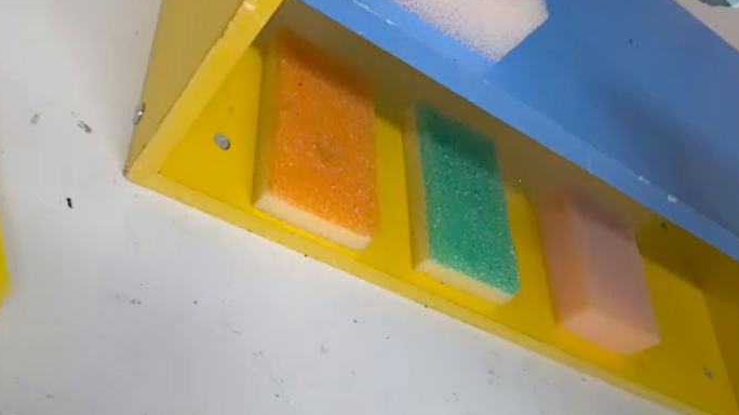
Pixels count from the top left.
- If this shot were displayed mirrored, like a selfie preview, is the green sponge at <452, 158> on the right or left of the orange sponge at <316, 154>?
- Left
- To shift a digital zoom from framing the orange sponge at <316, 154> to framing the green sponge at <452, 158>, which horizontal direction must the view pan in the image, left or right?
- Right
